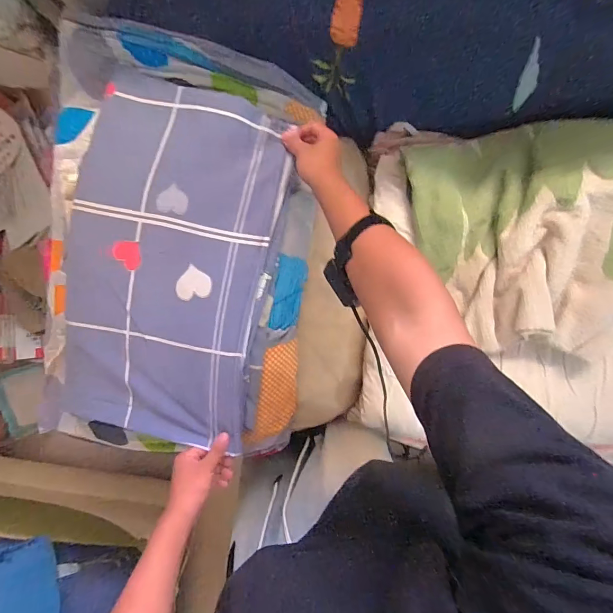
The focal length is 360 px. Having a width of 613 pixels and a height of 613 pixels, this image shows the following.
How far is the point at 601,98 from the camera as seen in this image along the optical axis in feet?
2.031

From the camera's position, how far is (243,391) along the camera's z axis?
573 millimetres

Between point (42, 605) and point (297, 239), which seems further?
point (42, 605)

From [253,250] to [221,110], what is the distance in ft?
0.701

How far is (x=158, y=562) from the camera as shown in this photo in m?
0.437

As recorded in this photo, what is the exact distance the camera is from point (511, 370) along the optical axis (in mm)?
663

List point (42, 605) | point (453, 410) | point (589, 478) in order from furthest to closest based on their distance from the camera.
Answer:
point (42, 605) > point (453, 410) > point (589, 478)

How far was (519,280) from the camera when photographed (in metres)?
0.606

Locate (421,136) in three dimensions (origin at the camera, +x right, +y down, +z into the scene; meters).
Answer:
(0.222, -0.328, 0.689)

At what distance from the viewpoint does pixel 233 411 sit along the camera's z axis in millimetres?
571

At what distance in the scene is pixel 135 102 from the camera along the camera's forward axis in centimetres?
53.7

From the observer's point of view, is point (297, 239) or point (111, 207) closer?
point (111, 207)

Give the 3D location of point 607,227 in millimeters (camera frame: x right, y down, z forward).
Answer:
(487, -127, 577)

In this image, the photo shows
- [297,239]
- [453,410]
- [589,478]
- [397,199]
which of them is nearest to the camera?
[589,478]

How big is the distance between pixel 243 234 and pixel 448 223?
14.20 inches

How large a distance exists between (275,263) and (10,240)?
3.295ft

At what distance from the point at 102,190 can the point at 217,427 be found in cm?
40.0

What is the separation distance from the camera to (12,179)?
1.059 m

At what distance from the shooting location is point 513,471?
21.8cm

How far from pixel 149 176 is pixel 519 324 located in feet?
2.100

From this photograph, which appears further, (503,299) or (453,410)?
(503,299)

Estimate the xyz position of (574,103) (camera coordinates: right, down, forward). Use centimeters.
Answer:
(46.7, -35.4, 62.2)

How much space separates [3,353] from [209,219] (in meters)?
1.157
